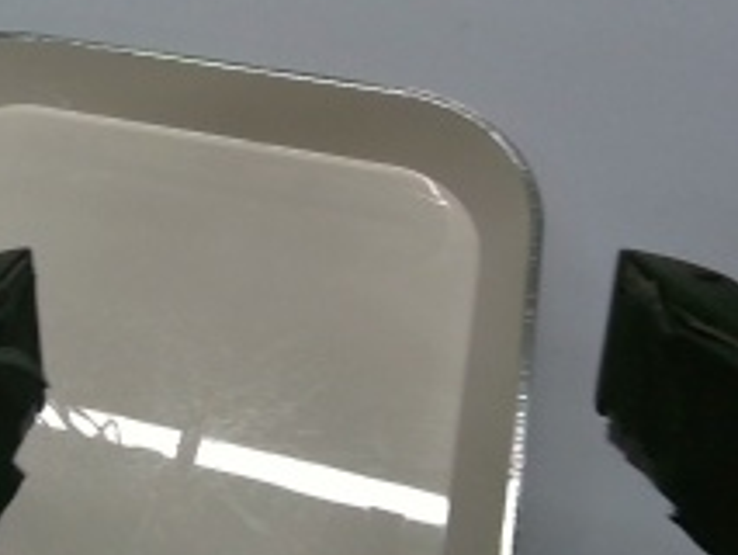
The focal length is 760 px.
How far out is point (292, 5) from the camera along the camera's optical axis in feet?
0.682

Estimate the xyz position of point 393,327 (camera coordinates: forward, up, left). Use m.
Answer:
(0.159, -0.010, -0.004)

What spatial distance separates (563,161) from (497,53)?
37mm

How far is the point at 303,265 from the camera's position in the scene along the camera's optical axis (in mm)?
164

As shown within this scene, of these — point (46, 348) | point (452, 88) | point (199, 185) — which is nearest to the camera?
point (46, 348)

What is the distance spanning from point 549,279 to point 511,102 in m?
0.051

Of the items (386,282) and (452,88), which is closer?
(386,282)

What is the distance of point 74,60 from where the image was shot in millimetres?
171

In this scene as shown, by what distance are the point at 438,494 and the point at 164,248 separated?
7.7 cm

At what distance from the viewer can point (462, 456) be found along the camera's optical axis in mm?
145

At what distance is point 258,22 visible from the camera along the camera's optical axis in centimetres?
20.3

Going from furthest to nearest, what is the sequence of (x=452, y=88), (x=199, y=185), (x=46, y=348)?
(x=452, y=88) > (x=199, y=185) > (x=46, y=348)

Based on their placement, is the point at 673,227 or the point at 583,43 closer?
the point at 673,227

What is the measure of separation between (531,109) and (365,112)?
0.158 ft

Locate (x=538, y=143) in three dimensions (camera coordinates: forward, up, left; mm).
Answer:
(190, 33, -40)

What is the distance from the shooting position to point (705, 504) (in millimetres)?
82

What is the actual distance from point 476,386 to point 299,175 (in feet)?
0.206

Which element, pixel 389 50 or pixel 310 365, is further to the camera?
pixel 389 50

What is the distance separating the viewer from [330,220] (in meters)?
0.170

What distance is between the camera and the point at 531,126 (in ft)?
0.633

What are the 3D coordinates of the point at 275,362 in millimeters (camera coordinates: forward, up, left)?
(153, -17, 19)

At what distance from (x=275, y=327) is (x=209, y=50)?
3.36 inches

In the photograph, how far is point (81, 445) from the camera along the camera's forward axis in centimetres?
14.0
